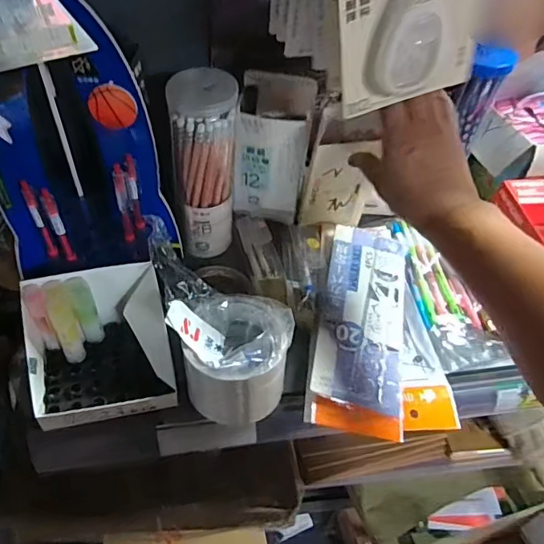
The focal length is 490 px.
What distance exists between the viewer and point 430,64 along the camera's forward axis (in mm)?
398

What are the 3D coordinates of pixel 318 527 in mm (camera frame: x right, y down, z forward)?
(89, 547, 1102)

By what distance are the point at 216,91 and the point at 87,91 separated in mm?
118

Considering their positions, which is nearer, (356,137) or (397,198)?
(397,198)

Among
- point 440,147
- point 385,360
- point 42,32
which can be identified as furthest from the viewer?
point 385,360

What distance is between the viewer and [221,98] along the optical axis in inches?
17.42

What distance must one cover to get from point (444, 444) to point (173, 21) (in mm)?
604

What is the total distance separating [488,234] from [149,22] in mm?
353

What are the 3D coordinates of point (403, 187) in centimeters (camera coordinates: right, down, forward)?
(10.9, -7.5, 44.6)

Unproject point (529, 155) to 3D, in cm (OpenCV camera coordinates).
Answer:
(27.9, -13.3, 59.8)

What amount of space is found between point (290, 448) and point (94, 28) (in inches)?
18.73

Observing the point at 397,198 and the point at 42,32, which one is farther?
the point at 397,198

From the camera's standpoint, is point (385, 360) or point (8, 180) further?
point (385, 360)

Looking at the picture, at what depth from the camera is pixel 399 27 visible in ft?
1.204

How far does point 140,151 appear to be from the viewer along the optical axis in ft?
1.498

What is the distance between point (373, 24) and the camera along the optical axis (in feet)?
1.210

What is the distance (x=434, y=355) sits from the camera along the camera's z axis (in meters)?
0.521

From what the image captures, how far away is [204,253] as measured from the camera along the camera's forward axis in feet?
1.880

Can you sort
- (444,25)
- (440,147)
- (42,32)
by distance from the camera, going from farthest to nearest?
1. (440,147)
2. (444,25)
3. (42,32)

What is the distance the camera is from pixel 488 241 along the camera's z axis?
0.391 metres

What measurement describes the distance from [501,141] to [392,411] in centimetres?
34.9

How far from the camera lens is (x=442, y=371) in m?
0.508

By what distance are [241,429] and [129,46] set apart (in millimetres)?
393
